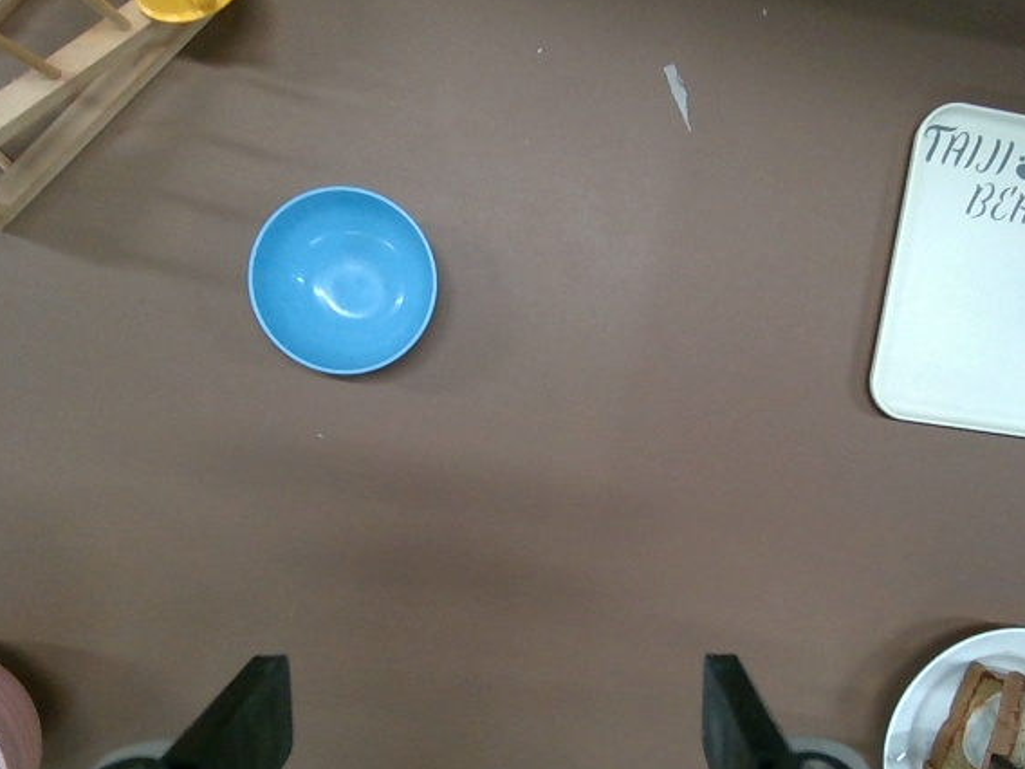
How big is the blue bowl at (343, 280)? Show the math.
True size ≈ 13.8 cm
Opposite edges: (342, 186), (342, 376)
Size in pixels = 376 − 186 = 190 px
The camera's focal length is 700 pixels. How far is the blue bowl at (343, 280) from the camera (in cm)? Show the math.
Depth = focal length × true size ÷ size in pixels = 700 × 13.8 ÷ 190 = 50.8 cm
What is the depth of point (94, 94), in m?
0.509
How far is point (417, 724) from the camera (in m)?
0.596
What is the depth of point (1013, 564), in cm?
62.1
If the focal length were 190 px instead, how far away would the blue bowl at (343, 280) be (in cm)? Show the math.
Depth = focal length × true size ÷ size in pixels = 190 × 13.8 ÷ 190 = 13.8 cm
